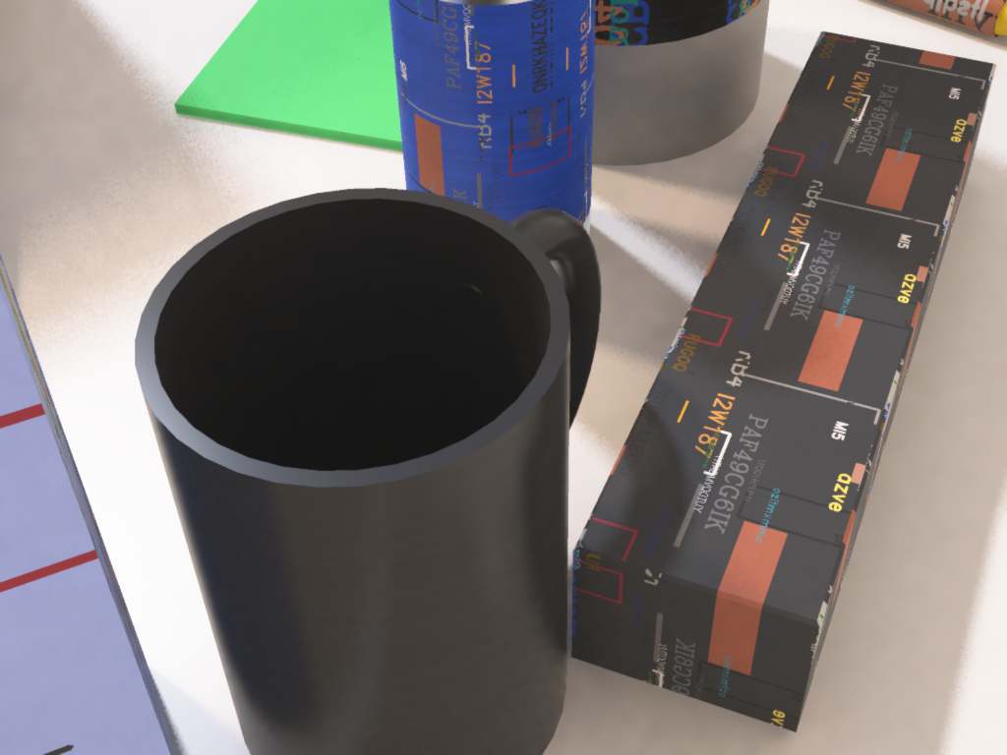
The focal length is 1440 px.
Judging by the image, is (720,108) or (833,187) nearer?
(833,187)

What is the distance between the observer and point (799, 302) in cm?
31.8

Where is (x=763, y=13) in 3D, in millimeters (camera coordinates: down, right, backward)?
(-104, 74, -409)

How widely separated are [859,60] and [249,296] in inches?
8.11

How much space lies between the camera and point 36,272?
0.389 m

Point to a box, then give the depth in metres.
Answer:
[782,388], 0.299 metres

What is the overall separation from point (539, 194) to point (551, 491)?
0.451ft

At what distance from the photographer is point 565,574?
0.262 m

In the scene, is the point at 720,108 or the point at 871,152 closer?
the point at 871,152

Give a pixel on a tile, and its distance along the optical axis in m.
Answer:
(305, 73), 0.447 m

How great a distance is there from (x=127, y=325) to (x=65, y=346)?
0.016 metres

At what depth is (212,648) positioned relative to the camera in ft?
0.991

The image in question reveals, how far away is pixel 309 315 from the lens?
0.859 feet

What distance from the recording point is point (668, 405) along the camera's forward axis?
0.974ft

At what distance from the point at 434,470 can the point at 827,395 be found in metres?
0.123

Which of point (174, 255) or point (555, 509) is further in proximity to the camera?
point (174, 255)

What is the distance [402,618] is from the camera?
0.224 m

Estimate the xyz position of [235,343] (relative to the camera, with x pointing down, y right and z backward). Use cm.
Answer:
(-0.6, -4.7, -25.4)

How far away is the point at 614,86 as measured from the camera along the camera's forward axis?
15.61 inches
